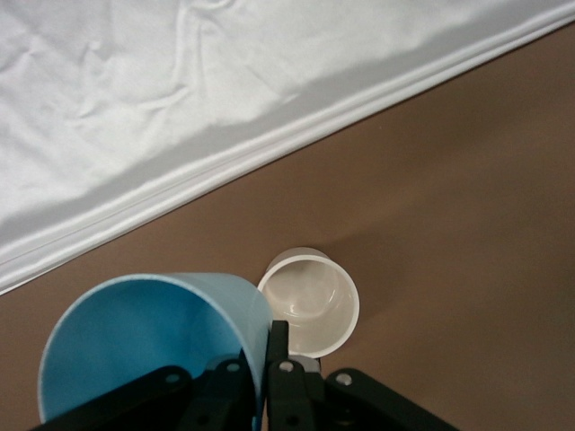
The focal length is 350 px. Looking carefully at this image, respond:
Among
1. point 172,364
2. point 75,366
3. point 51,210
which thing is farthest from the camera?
point 51,210

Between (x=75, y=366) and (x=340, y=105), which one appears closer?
(x=75, y=366)

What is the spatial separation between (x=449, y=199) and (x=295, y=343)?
0.232 m

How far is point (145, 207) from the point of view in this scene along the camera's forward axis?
38.0 centimetres

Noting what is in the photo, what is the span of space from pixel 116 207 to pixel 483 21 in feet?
1.489

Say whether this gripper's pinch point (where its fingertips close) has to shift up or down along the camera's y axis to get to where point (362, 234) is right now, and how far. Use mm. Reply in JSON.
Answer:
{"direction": "up", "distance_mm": 45}

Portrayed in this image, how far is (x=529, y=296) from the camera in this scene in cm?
39.9

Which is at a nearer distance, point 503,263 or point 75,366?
point 75,366

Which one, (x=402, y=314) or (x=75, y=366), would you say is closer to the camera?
(x=75, y=366)

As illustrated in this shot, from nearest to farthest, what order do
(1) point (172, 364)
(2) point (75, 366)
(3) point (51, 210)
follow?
(2) point (75, 366), (1) point (172, 364), (3) point (51, 210)

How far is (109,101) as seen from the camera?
0.378 metres

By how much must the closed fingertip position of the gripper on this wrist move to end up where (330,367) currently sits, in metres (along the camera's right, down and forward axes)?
(0.056, 0.109, 0.237)

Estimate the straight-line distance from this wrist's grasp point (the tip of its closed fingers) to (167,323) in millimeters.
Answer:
61

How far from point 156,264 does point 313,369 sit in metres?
0.305

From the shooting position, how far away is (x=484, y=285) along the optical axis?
397mm

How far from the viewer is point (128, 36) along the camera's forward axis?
37.5cm

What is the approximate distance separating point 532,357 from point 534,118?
27.5cm

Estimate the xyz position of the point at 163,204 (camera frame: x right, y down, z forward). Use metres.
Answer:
(-0.139, -0.016, 0.380)

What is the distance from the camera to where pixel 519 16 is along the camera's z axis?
38.2 cm

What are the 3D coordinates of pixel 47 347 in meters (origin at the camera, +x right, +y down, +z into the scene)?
(-0.093, 0.049, 0.132)

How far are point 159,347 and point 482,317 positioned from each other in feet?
1.201

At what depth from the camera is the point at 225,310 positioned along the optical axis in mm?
121

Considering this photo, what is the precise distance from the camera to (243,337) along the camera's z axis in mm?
117

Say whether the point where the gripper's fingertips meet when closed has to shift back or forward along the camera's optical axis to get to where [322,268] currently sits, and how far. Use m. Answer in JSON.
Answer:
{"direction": "forward", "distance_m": 0.228}

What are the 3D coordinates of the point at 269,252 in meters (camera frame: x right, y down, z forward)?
(-0.023, 0.038, 0.392)

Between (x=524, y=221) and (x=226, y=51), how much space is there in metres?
0.384

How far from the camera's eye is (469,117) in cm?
38.6
